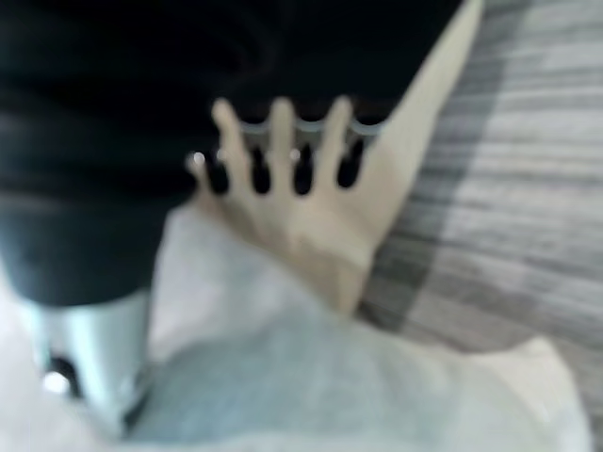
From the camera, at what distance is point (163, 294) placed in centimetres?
15.6

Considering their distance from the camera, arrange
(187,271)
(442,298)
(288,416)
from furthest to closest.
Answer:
(442,298), (187,271), (288,416)

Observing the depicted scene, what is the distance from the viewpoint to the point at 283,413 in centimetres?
11.1

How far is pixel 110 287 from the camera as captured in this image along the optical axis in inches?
2.76

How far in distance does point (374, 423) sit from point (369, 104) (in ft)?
0.370

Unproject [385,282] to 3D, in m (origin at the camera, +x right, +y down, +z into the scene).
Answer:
(0.139, 0.060, 0.421)

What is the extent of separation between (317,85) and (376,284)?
0.387 metres

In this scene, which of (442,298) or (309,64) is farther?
(442,298)

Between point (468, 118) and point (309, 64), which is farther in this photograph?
point (468, 118)

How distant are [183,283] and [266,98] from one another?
114mm

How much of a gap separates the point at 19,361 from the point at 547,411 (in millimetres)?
334

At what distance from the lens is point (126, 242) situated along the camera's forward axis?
6.6 centimetres

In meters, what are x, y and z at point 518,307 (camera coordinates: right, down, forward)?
(0.248, 0.072, 0.320)

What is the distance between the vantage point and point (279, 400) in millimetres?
114

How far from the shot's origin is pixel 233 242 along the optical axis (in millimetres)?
206

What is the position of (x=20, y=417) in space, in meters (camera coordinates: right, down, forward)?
(-0.108, 0.072, 0.119)

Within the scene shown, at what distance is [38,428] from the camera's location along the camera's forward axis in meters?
0.116

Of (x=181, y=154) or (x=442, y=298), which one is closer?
(x=181, y=154)

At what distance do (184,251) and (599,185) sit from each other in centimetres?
43.0

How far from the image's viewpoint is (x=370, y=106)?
0.086 metres

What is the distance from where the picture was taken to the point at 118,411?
3.50 inches

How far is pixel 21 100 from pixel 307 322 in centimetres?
13.2

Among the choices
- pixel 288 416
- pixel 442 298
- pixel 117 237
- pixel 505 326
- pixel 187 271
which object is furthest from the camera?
pixel 442 298
